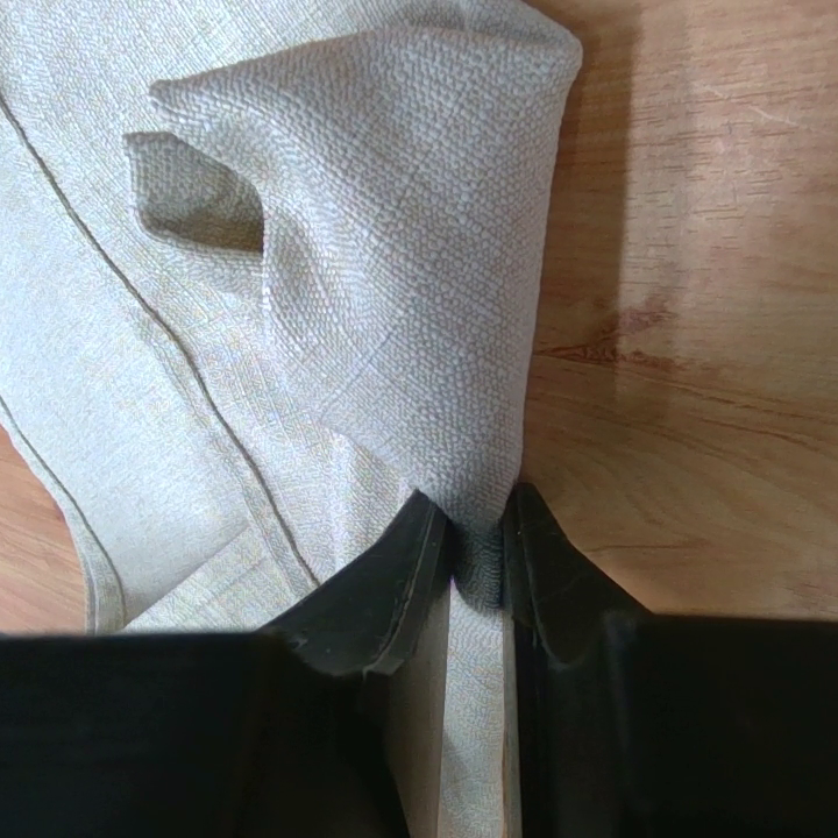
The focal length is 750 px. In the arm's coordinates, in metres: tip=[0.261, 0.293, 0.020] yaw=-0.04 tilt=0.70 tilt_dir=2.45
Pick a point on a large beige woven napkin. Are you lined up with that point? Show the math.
Large beige woven napkin: at (197, 196)
Spot straight below the gripper: (487, 489)
Error right in the picture: about -0.068 m
Error up in the picture: about 0.053 m
Picture right, in the arm's axes = (cos(yaw), sin(yaw)) = (cos(-0.04), sin(-0.04)) = (0.999, -0.040)
Picture up, in the arm's axes = (-sin(yaw), cos(yaw)) = (0.040, 0.999)
Move = error right * picture right + error up * picture up = -0.068 * (0.999, -0.040) + 0.053 * (0.040, 0.999) = (-0.066, 0.056) m
Target = tip + move = (0.261, 0.293) + (-0.066, 0.056) = (0.195, 0.349) m
Distance to move = sqrt((-0.066)^2 + 0.056^2) = 0.087 m
Lined up (within 0.02 m)? 0.087 >= 0.02, so no
